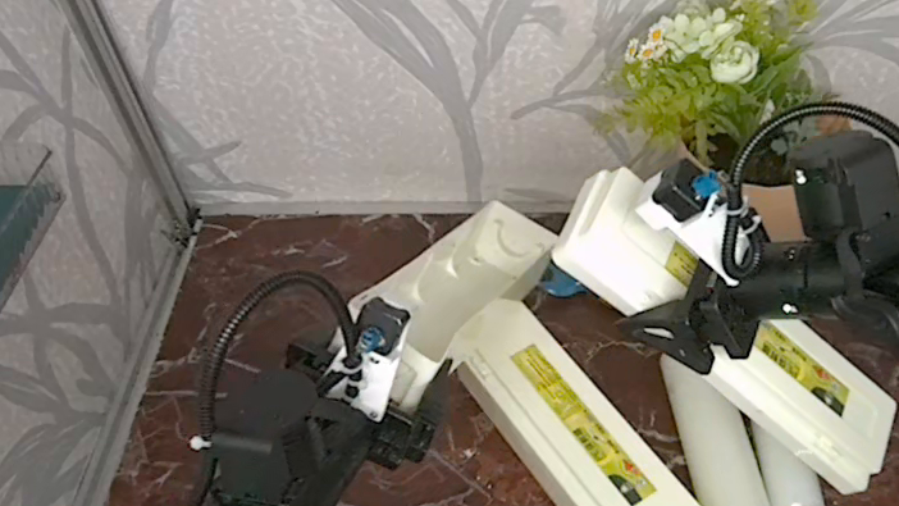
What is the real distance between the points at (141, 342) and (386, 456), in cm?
57.8
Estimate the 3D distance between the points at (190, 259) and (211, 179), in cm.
11.4
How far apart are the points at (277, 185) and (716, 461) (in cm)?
68.9
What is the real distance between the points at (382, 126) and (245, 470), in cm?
67.1
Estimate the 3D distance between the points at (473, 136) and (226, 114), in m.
0.300
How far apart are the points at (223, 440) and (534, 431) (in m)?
0.396
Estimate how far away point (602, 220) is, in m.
0.695
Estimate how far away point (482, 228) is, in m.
1.048
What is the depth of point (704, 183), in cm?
63.4
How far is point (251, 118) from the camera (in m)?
1.160
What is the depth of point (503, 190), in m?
1.241
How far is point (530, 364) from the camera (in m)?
0.970
